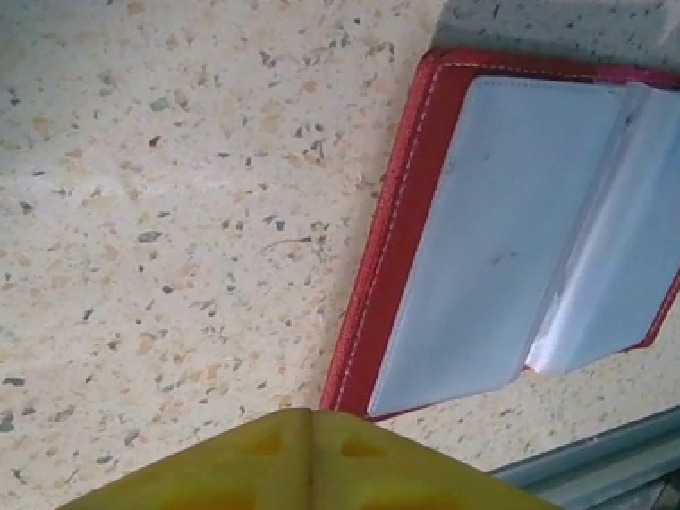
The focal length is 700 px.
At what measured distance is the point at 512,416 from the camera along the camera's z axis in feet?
0.846

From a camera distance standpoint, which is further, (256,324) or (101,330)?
(256,324)

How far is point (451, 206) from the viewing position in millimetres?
165

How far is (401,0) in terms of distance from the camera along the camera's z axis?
0.450ft

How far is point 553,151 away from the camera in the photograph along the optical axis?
0.173 m

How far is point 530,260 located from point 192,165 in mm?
103

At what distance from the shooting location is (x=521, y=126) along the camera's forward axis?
163 mm

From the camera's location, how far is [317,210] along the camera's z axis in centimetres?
15.4

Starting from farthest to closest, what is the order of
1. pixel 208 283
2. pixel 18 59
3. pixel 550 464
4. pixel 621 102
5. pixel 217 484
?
1. pixel 550 464
2. pixel 621 102
3. pixel 208 283
4. pixel 18 59
5. pixel 217 484

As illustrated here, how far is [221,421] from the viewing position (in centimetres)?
17.3

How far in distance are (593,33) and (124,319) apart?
5.20 inches

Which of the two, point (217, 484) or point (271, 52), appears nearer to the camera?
point (217, 484)

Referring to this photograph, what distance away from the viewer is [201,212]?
137 millimetres

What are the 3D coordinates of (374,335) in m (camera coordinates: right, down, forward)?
(0.008, 0.020, 0.176)

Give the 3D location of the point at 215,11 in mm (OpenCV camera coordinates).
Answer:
(-22, -42, 117)

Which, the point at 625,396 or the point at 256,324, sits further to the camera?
the point at 625,396

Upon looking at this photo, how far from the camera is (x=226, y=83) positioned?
0.125m

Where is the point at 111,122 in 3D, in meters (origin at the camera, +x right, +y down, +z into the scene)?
(-0.040, -0.023, 0.117)

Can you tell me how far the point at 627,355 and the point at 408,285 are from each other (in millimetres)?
153

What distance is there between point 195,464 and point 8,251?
0.211ft

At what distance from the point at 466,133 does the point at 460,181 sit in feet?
0.040

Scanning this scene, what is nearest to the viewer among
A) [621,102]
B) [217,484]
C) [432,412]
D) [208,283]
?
[217,484]

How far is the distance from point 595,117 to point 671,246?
84 millimetres
